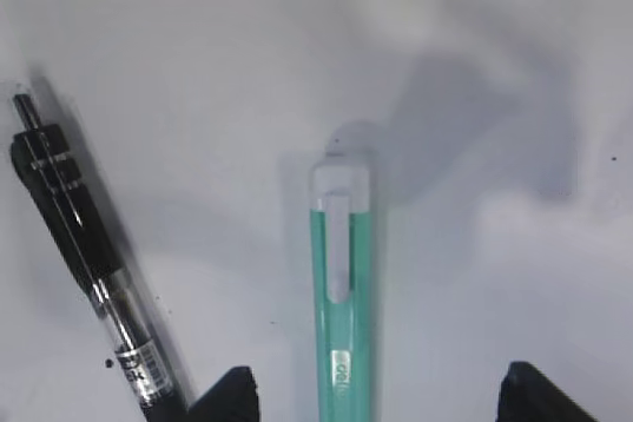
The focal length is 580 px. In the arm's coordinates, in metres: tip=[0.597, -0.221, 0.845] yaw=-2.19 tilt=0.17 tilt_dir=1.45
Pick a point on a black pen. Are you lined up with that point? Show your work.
Black pen: at (45, 165)
Where the gripper would land: (395, 270)
Error right in the image ≈ -0.091 m
Error up in the image ≈ 0.028 m
Image right, in the arm's axes = (cos(yaw), sin(yaw)) = (cos(-2.19), sin(-2.19)) = (-0.580, -0.814)
Image up, in the arm's axes = (-sin(yaw), cos(yaw)) = (0.814, -0.580)
Move = error right × image right + error up × image up = -0.091 × (-0.580, -0.814) + 0.028 × (0.814, -0.580) = (0.076, 0.058) m
New position = tip + move = (0.597, -0.221) + (0.076, 0.058) = (0.673, -0.163) m
Length of the move = √(0.076² + 0.058²) = 0.096 m
Lined up (within 0.02 m)? 0.096 ≥ 0.02, so no
